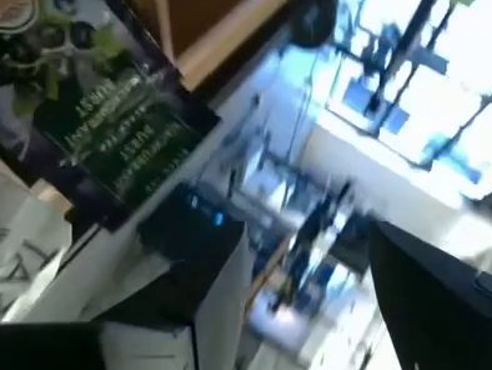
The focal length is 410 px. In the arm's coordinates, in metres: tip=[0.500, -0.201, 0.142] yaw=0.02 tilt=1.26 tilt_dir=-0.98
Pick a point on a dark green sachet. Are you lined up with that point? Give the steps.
Dark green sachet: at (84, 104)
Spot straight below the gripper: (37, 71)
Offset right in the image ≈ 0.001 m
Offset up in the image ≈ -0.015 m
Image right, in the arm's axes = (cos(yaw), sin(yaw)) = (cos(0.02), sin(0.02)) = (1.000, 0.020)
Image up, in the arm's axes = (-sin(yaw), cos(yaw)) = (-0.020, 1.000)
Move = offset right × image right + offset up × image up = 0.001 × (1.000, 0.020) + (-0.015) × (-0.020, 1.000) = (0.001, -0.015) m
New position = tip + move = (0.500, -0.201) + (0.001, -0.015) = (0.501, -0.216) m
Length of the move = √(0.001² + (-0.015)²) = 0.015 m
Lined up (within 0.02 m)? 0.015 < 0.02, so yes
